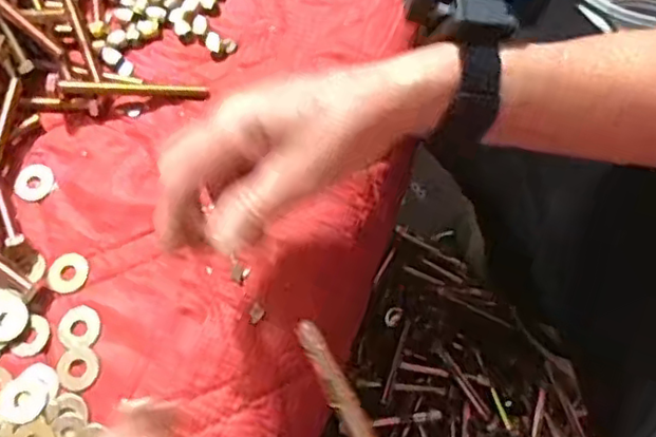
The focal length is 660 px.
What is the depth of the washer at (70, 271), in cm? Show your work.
Edges: (46, 273), (88, 273)
Real size ≈ 2.6 cm
Size in the image = 88 - 46 = 42 px
Distance = focal length · real size / size in the image = 660 · 2.6 / 42 = 40.9 cm
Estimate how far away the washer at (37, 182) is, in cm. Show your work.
Edges: (13, 184), (56, 184)
Real size ≈ 2.8 cm
Size in the image = 56 - 13 = 43 px
Distance = focal length · real size / size in the image = 660 · 2.8 / 43 = 43.0 cm
